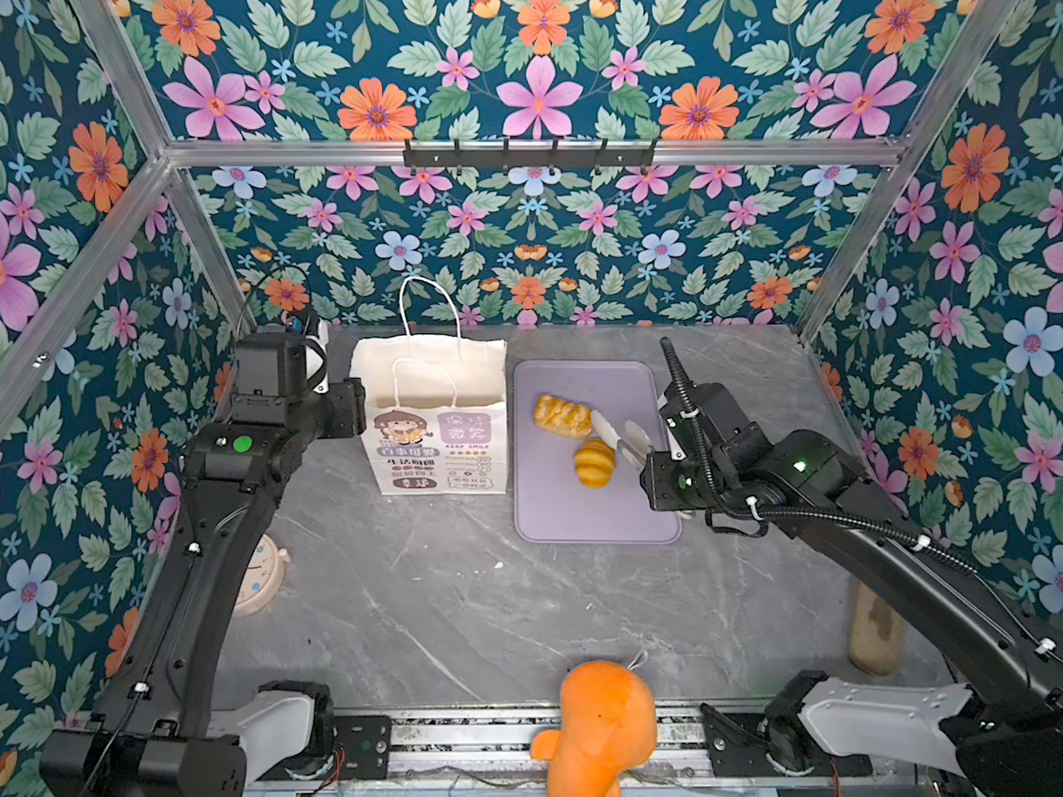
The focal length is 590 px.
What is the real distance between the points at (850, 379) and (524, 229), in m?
0.693
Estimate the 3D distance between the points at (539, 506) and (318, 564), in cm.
36.4
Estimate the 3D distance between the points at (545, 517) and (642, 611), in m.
0.201
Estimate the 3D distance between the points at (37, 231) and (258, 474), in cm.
51.3
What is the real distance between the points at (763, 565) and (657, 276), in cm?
56.9
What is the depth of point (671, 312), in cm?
124.0
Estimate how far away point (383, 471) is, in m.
0.929
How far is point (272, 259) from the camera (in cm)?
114.0
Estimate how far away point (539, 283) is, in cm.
118.3
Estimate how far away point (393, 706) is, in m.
0.812
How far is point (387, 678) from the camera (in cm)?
81.7
